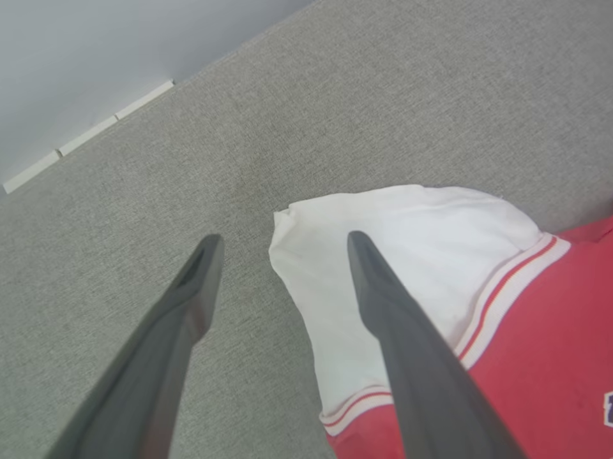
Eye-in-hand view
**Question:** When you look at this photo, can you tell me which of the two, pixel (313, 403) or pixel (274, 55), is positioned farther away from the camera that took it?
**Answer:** pixel (274, 55)

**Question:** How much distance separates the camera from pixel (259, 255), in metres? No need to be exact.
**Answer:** 0.19 m

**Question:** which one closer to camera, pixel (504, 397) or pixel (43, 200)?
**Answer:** pixel (504, 397)

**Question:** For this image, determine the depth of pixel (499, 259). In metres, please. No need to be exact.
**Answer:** 0.18 m

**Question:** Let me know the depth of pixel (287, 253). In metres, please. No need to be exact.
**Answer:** 0.18 m

